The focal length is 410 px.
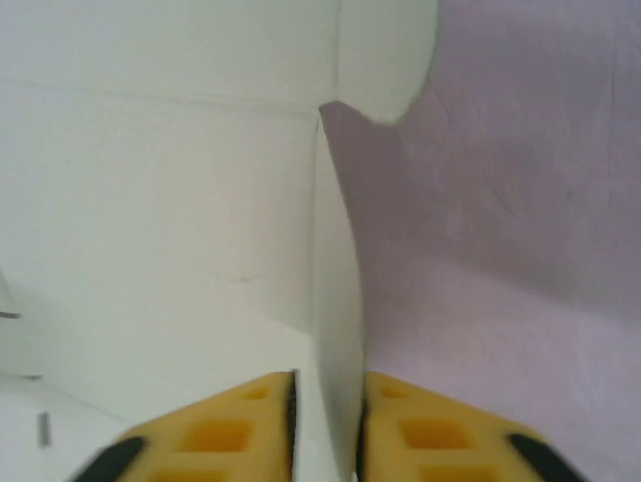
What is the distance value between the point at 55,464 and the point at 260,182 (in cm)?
19.1

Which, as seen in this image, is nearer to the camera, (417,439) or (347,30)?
(417,439)

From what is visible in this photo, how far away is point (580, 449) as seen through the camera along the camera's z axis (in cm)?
11.7

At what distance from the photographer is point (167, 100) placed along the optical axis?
15.2 centimetres

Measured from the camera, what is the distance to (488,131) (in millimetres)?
114

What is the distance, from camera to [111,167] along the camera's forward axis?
0.17 meters

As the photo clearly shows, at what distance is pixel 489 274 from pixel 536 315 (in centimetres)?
1.7

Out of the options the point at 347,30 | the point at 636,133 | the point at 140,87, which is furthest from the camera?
the point at 140,87

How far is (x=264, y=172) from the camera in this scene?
0.463 ft

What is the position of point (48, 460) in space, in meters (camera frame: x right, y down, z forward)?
(-0.142, 0.115, 0.212)

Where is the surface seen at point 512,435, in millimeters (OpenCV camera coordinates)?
(29, 30, 63)

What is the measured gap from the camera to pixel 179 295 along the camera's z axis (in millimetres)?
163

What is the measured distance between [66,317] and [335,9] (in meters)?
0.18

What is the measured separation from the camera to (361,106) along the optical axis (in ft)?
0.41

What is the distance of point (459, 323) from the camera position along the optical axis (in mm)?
125

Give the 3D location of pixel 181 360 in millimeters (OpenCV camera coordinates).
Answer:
(-57, 49, 167)

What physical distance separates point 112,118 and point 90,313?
8.7 centimetres

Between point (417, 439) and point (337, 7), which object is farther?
point (337, 7)

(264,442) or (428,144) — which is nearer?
(264,442)

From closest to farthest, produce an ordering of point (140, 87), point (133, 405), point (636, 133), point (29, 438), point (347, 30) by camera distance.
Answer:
point (636, 133)
point (347, 30)
point (140, 87)
point (133, 405)
point (29, 438)

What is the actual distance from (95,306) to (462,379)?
15.6 cm

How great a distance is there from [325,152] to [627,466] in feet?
0.41

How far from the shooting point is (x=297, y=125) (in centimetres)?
13.4
